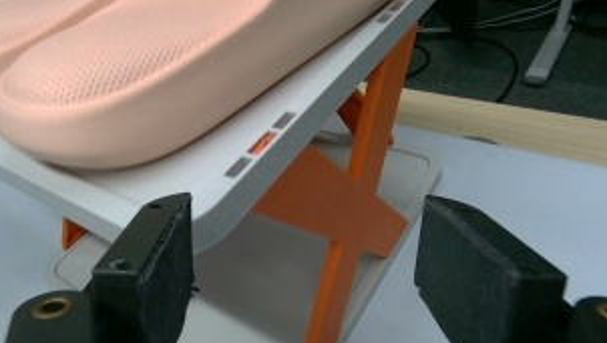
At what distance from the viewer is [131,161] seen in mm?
141

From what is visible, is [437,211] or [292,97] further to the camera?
[292,97]

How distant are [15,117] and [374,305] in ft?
0.772

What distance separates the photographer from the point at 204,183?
0.438ft

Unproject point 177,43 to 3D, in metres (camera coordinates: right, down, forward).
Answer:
(-0.043, -0.044, 0.148)

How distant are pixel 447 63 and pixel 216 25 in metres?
1.787

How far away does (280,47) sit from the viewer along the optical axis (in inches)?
6.53

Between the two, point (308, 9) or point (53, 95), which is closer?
point (53, 95)

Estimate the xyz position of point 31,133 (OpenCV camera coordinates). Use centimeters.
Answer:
(-8.5, -1.2, 13.0)

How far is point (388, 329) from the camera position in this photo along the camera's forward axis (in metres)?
0.276

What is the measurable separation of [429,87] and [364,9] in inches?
62.50

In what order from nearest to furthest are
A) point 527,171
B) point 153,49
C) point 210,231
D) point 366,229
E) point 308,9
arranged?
point 210,231 < point 153,49 < point 308,9 < point 366,229 < point 527,171

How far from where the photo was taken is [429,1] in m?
0.231

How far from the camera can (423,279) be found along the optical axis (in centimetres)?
9.9

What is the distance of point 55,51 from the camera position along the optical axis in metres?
0.149

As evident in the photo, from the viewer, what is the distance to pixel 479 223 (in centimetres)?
8.6

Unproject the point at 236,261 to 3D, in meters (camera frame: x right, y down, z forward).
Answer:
(-0.050, 0.067, 0.319)

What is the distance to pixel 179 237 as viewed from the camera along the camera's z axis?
8.3 centimetres

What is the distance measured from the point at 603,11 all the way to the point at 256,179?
7.370 ft

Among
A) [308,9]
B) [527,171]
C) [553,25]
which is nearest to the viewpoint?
[308,9]

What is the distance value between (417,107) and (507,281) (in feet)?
1.424
